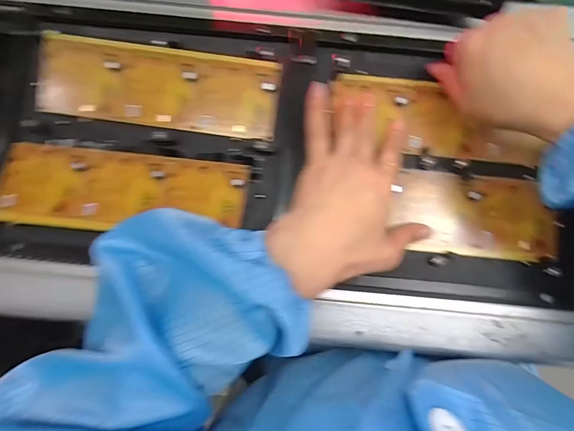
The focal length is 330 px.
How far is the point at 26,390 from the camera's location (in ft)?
0.755

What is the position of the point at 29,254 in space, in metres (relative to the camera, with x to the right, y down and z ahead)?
(-0.229, 0.035, 0.317)

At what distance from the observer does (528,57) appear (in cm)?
21.2

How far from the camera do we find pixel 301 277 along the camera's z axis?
0.711 feet

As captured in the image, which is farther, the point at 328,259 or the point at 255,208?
the point at 255,208

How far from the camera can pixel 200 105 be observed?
0.314 metres

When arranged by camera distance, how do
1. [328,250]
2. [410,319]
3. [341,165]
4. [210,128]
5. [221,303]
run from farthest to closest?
[210,128] > [410,319] > [341,165] > [328,250] > [221,303]

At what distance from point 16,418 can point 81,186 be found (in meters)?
0.177

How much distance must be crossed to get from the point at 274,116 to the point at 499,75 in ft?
0.601

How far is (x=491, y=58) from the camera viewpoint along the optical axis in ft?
0.747

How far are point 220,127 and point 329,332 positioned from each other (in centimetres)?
20.8

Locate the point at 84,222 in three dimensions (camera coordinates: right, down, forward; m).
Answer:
(-0.174, 0.006, 0.303)

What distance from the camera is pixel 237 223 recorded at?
29.6 cm

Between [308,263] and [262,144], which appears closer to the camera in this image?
[308,263]

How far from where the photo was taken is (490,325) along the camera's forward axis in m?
0.273

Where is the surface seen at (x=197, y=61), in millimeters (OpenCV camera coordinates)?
(-80, -139, 306)

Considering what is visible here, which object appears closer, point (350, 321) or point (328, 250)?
point (328, 250)

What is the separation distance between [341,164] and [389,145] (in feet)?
0.205

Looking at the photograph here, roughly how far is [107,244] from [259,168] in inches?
5.50

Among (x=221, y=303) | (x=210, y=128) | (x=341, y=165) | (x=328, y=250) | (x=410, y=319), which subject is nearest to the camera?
(x=221, y=303)

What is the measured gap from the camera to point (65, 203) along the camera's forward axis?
307mm

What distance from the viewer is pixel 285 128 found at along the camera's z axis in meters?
0.309

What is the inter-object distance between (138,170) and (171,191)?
0.037 metres
